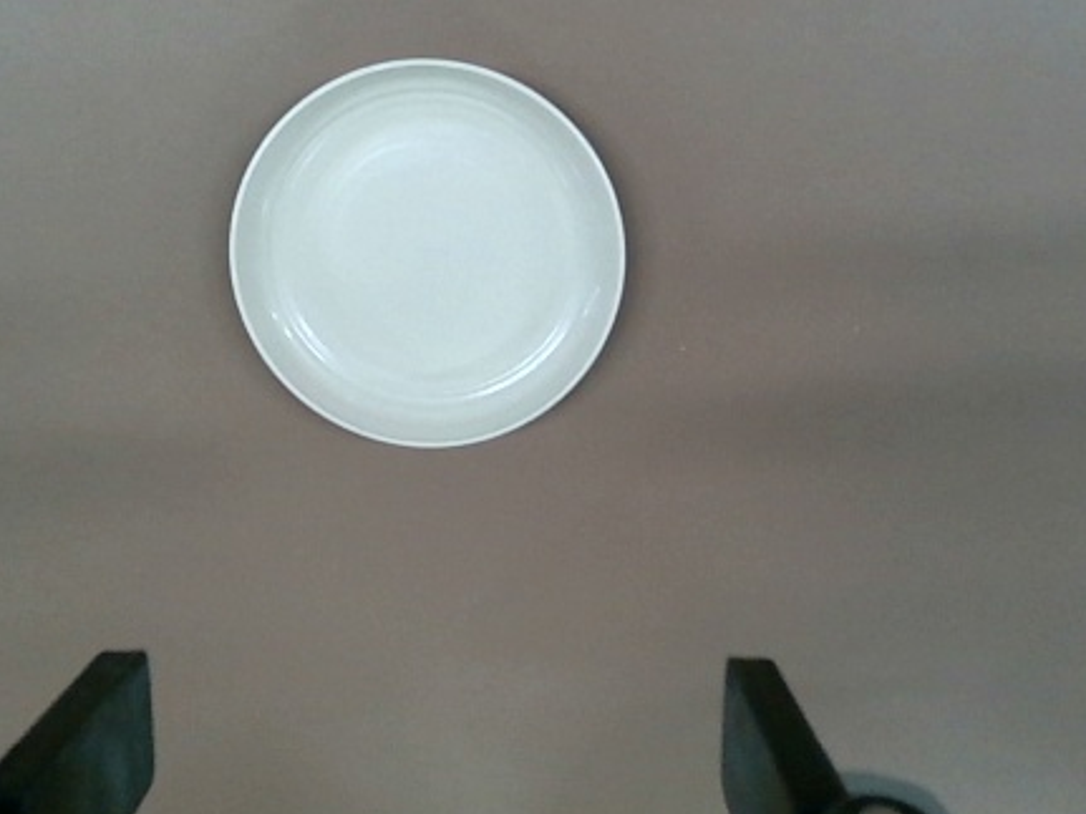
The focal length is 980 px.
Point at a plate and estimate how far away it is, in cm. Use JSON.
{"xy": [429, 250], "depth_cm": 50.7}
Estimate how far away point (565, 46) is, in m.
0.485
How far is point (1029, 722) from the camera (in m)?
0.587
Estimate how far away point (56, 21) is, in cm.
48.3
